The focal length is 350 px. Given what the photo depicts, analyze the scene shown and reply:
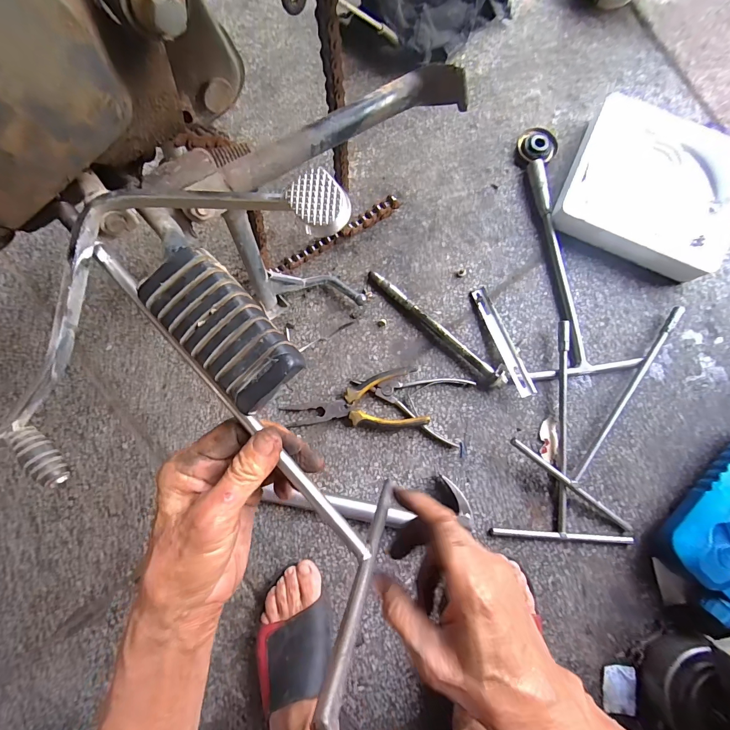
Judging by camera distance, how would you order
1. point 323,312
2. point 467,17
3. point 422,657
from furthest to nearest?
point 467,17
point 323,312
point 422,657

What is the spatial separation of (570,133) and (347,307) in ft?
1.51

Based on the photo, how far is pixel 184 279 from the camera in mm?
189

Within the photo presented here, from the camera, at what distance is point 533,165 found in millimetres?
534

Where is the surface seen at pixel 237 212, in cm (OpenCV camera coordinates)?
(-12.7, -15.2, 35.2)

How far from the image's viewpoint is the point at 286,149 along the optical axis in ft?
0.89

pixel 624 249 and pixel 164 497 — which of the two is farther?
pixel 624 249

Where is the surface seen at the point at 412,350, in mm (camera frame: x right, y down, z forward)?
(67, -21, 504)

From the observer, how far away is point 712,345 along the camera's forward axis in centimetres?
51.7

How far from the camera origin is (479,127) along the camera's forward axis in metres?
0.57

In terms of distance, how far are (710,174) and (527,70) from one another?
32.6cm

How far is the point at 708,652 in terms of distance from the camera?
0.42m

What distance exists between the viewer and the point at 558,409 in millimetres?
488

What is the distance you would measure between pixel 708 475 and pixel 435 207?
0.52m

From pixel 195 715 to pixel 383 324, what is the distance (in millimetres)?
418

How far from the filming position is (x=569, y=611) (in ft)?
1.50

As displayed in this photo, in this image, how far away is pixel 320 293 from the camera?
51.4cm

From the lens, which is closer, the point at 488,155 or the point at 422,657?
the point at 422,657

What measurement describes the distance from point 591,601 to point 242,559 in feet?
1.56

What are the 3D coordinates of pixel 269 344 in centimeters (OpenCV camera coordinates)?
(-5.0, -1.0, 18.4)

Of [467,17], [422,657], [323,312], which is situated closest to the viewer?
[422,657]

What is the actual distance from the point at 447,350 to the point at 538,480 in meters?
0.21
